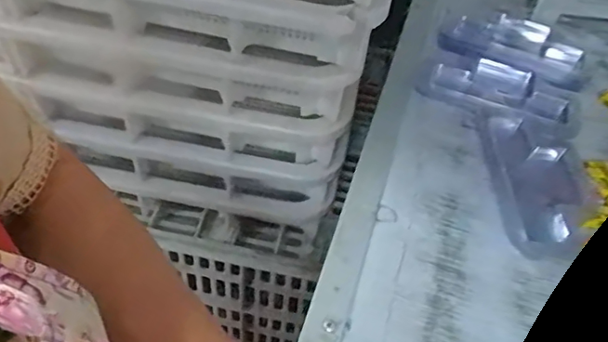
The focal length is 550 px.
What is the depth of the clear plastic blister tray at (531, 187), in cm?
42.6
